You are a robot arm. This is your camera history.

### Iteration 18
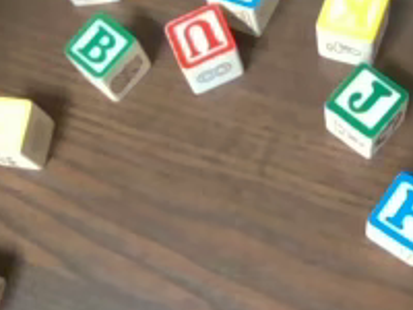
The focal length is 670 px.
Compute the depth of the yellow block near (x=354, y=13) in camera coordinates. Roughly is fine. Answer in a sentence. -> It's about 34 centimeters away.

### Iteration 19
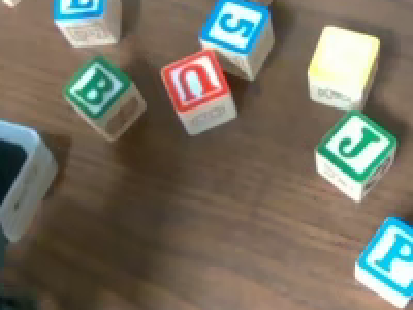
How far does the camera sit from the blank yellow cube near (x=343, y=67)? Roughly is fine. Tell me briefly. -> Estimated at 35 centimeters.
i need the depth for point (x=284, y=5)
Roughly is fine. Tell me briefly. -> 41 centimeters or so.

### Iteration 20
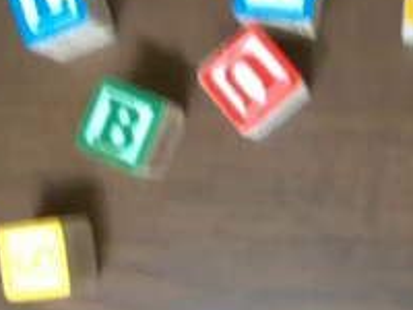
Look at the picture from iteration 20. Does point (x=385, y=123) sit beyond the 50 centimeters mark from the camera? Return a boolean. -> False
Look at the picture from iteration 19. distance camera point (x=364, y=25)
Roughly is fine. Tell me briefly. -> Maybe 39 centimeters.
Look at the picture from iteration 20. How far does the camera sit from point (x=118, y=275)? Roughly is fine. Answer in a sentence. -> It's about 30 centimeters away.
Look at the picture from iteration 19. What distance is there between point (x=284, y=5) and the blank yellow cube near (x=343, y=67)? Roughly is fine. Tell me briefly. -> About 7 centimeters apart.
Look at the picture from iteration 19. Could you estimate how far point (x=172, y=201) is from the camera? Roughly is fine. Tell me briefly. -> 37 centimeters.
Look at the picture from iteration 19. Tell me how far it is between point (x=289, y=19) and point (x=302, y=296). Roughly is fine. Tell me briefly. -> Straight line: 16 centimeters.
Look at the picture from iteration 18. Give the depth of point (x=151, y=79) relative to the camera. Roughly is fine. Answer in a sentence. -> I'd say 39 centimeters.
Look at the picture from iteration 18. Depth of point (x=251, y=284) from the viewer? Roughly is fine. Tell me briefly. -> Roughly 34 centimeters from the viewpoint.
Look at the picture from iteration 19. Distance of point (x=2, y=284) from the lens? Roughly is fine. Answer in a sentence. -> Point (x=2, y=284) sits about 37 centimeters away.
